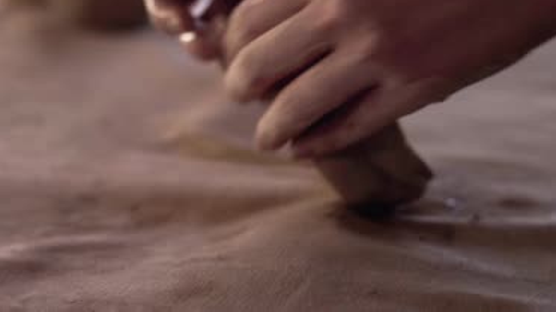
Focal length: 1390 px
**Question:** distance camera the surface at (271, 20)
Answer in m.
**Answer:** 0.638 m

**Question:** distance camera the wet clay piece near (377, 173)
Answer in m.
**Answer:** 0.658 m

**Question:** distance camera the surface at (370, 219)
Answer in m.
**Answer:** 0.668 m

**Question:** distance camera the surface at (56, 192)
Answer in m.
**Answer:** 0.707 m

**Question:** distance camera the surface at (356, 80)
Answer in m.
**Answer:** 0.609 m

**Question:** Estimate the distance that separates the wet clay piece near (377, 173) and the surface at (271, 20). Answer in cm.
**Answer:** 9.1 cm

